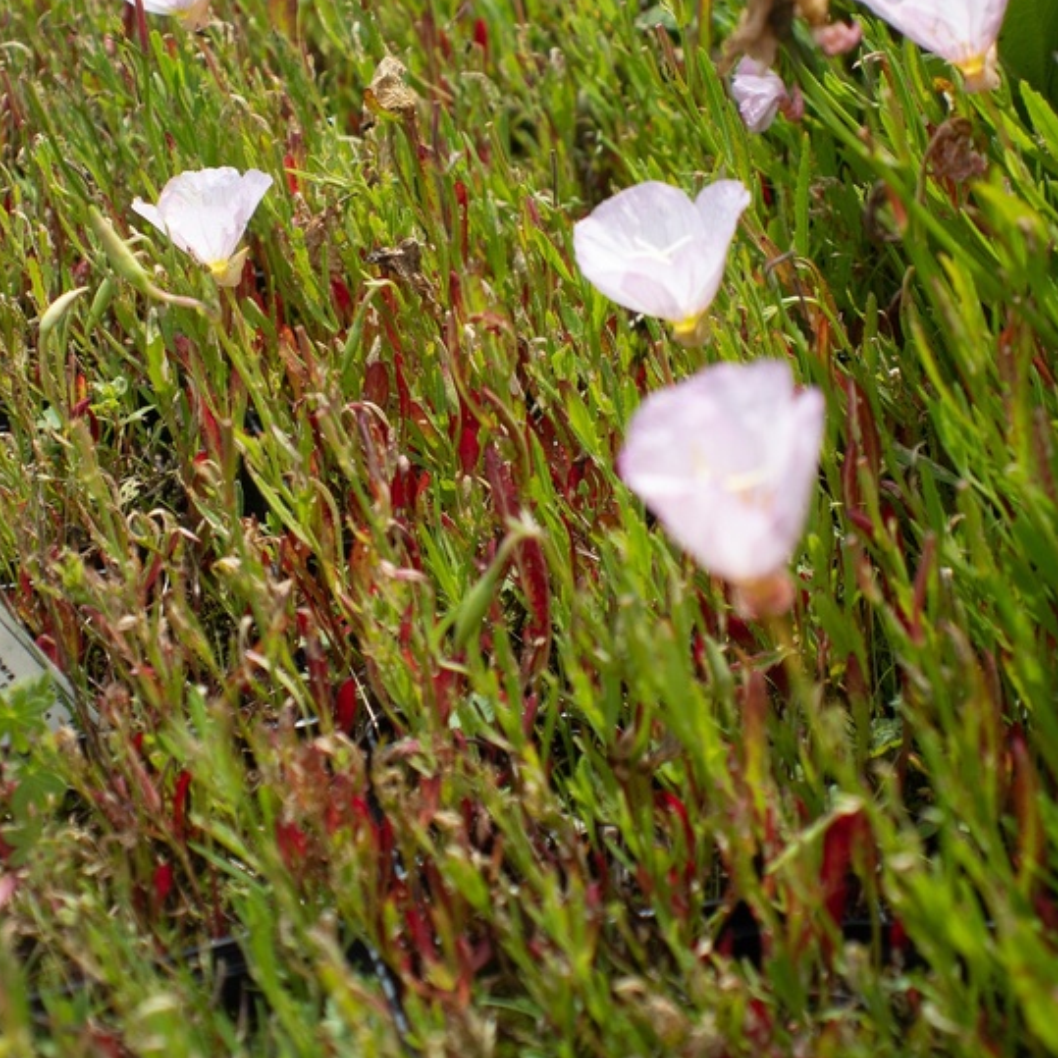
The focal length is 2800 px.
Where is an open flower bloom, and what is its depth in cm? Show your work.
Position in the image: (731, 474)
Edges: (709, 366), (760, 615)
Apparent span = sqrt((760 - 709)^2 + (615 - 366)^2) = 254 px
True span: about 5.0 cm
Depth = focal length * true span / apparent span = 2800 * 5.0 / 254 = 55.1 cm
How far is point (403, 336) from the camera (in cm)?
86.1
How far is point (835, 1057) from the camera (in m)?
0.64
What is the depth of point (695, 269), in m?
0.70
